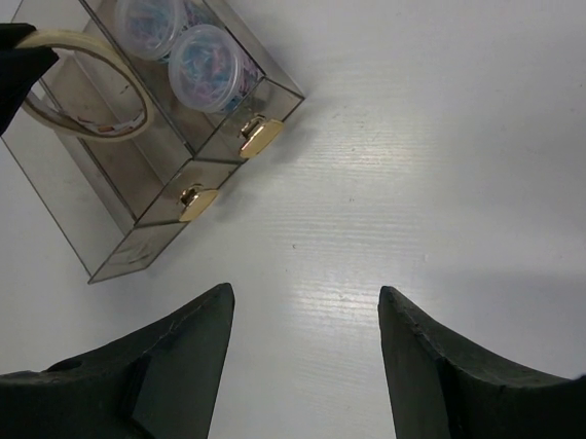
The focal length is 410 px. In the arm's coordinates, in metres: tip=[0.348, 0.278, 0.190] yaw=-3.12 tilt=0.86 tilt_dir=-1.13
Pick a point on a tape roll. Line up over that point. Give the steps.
Tape roll: pixel (67, 40)
Going straight down, the gripper lands at: (412, 247)
Error right in the image ≈ -0.220 m
Error up in the image ≈ 0.148 m
Image right, in the arm's axes = (cos(yaw), sin(yaw)) = (cos(-3.12), sin(-3.12)) = (-1.000, -0.022)
Image up, in the arm's axes = (-sin(yaw), cos(yaw)) = (0.022, -1.000)
Move = error right × image right + error up × image up = -0.220 × (-1.000, -0.022) + 0.148 × (0.022, -1.000) = (0.223, -0.143) m
Target = tip + move = (0.348, 0.278) + (0.223, -0.143) = (0.571, 0.135) m
Length of the move = √(0.223² + (-0.143)²) = 0.265 m
Lined up to begin with (within 0.02 m)? 0.265 ≥ 0.02, so no
